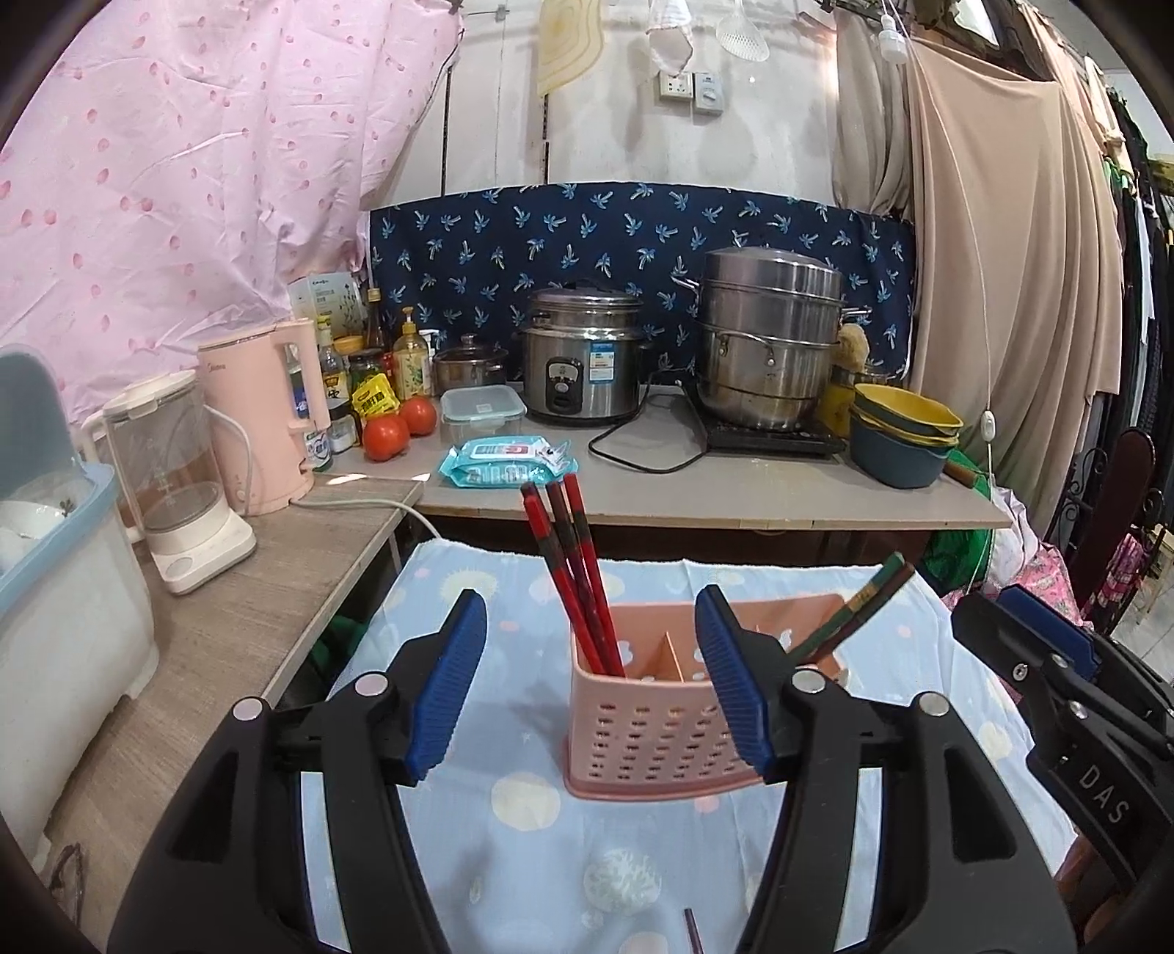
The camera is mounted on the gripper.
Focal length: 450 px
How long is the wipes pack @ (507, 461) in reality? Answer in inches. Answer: 8.1 in
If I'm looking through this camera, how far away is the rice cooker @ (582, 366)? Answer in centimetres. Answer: 81.9 cm
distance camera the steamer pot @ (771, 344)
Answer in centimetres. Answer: 69.8 cm
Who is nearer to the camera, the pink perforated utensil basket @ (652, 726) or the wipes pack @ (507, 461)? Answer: the pink perforated utensil basket
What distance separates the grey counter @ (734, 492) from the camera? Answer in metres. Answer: 0.666 m
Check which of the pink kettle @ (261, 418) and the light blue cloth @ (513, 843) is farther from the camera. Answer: the pink kettle
